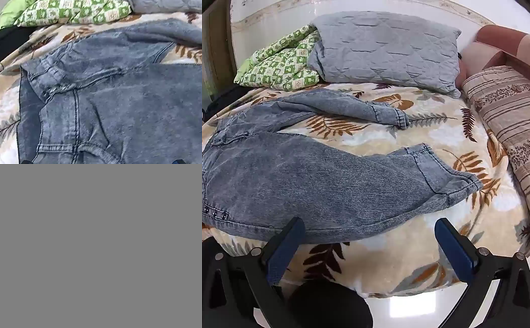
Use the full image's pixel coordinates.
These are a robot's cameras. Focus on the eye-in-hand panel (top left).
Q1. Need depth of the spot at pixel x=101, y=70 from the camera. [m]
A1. Around 0.315 m.

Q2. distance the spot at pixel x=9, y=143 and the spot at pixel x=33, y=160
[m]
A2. Around 0.065 m.

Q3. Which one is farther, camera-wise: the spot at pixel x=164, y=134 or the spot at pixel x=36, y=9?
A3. The spot at pixel x=36, y=9.

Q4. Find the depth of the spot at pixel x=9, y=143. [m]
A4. Around 0.215 m.

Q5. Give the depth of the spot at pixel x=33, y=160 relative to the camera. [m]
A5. Around 0.185 m.

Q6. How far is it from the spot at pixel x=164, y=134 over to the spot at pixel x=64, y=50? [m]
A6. Around 0.309 m.

